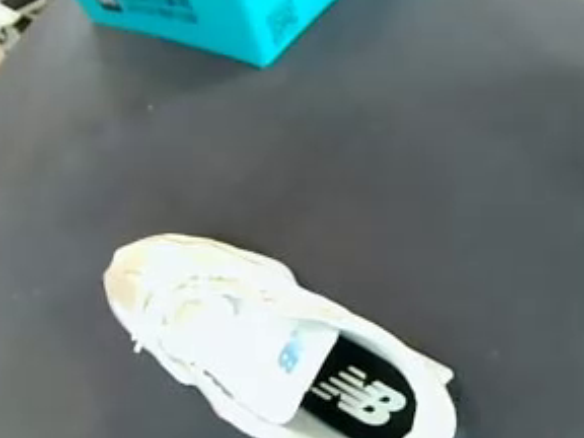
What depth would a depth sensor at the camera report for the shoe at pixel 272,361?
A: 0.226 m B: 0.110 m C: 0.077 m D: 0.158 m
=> A
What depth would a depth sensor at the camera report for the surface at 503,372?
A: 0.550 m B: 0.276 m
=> B
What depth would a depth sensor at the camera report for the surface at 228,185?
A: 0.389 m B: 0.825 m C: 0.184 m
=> A
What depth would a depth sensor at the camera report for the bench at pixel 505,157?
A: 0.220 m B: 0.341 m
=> B
